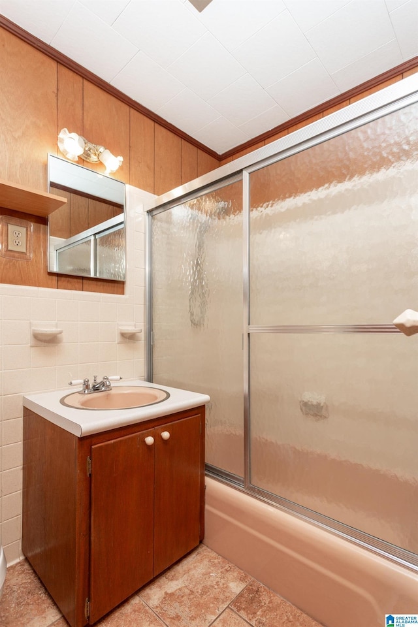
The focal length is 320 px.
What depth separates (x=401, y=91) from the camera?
1061 millimetres

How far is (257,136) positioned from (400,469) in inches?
89.4

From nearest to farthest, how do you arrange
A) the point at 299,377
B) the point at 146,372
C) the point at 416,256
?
the point at 416,256 < the point at 299,377 < the point at 146,372

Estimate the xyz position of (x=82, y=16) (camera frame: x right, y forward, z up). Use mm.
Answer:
(-579, 1466, 1361)

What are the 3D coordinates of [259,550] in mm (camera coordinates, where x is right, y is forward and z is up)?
(211, 1333, -990)

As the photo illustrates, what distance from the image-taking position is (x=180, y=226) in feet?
6.33

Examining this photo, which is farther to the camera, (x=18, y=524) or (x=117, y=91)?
(x=117, y=91)

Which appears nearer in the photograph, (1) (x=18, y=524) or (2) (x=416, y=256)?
(2) (x=416, y=256)

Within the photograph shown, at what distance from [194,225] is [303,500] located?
1.46 metres

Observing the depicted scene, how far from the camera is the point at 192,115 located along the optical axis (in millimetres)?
2158

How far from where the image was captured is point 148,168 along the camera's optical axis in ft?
6.96

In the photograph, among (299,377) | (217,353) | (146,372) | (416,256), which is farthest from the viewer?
(146,372)

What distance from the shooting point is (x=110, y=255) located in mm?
1859

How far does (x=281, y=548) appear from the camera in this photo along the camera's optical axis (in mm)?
1268

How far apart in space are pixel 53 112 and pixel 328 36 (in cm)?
143

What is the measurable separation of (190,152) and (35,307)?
1644mm

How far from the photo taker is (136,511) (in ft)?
3.99

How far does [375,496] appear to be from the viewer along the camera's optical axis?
3.68 feet

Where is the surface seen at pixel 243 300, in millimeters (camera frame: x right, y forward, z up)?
(167, 1524, 64)

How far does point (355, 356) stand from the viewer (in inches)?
46.4

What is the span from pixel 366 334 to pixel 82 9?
1.85 m

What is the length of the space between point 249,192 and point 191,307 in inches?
27.0

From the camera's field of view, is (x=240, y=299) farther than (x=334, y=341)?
Yes
